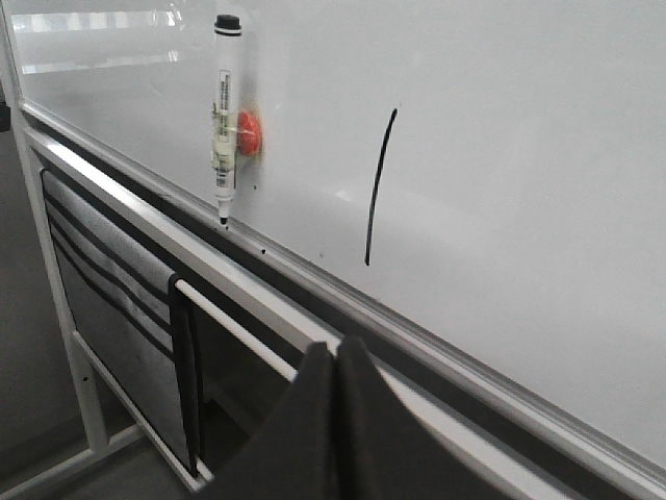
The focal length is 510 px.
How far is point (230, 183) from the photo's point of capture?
1.172ft

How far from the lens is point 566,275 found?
205 mm

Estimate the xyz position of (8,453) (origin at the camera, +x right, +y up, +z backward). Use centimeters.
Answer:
(-69.8, -45.6, -108.9)

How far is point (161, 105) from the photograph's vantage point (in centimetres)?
42.4

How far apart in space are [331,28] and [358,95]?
37 millimetres

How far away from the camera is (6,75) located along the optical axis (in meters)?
0.74

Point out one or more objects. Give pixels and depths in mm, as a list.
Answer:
- grey fabric panel (116, 314): 681 mm

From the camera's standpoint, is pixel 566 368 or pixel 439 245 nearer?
pixel 566 368

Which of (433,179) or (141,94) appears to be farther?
(141,94)

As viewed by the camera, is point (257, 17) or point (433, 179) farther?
point (257, 17)

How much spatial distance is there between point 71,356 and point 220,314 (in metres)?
0.70

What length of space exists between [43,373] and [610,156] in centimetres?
115.4

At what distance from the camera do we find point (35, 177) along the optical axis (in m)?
0.81

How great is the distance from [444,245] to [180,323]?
0.38 meters

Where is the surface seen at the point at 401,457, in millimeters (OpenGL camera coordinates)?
(9, -29, -69)

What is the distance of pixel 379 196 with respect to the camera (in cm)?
26.9

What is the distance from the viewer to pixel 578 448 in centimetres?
21.7

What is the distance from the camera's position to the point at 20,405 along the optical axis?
3.465 feet
